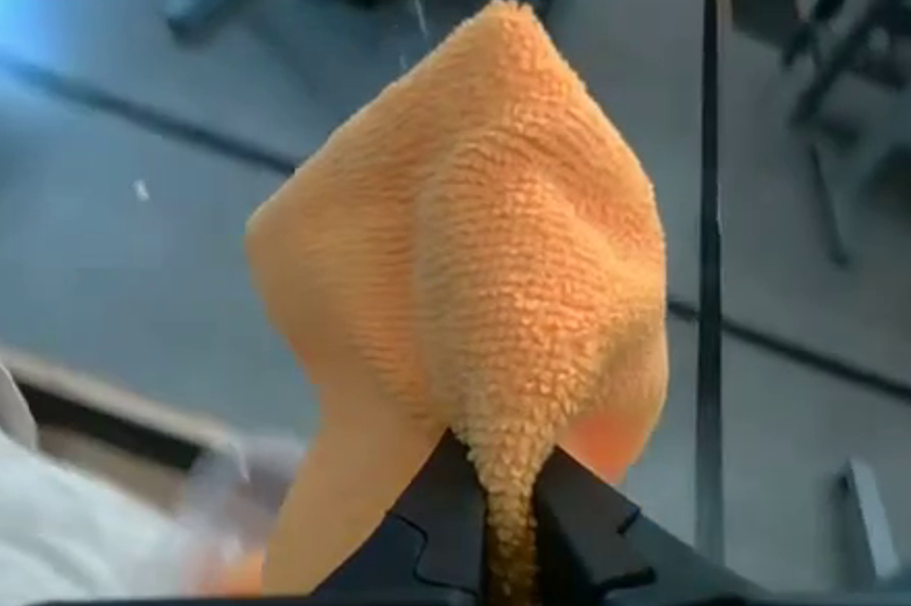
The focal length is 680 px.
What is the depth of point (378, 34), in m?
2.61
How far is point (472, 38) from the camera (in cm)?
11.5
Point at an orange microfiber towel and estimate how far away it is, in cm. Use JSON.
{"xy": [457, 258], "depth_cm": 10.5}
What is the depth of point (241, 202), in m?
1.89
